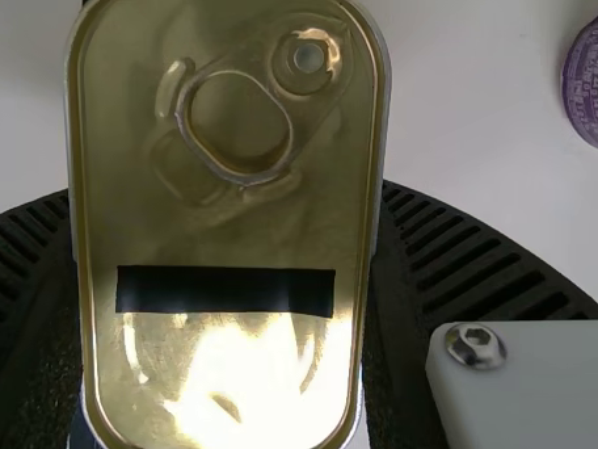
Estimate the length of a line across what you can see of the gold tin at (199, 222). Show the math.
Physical size ≈ 5.3 cm
Edges: (72, 222), (377, 222)
Size in the image = 377 - 72 = 305 px
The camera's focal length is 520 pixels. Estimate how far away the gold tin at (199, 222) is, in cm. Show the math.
Distance from the camera = focal length × physical size / size in the image = 520 × 5.3 / 305 = 9.0 cm
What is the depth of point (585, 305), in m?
0.07
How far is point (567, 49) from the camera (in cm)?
18.7
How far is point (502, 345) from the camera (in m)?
0.06
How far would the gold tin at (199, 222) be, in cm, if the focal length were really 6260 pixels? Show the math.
Distance from the camera = focal length × physical size / size in the image = 6260 × 5.3 / 305 = 108.8 cm
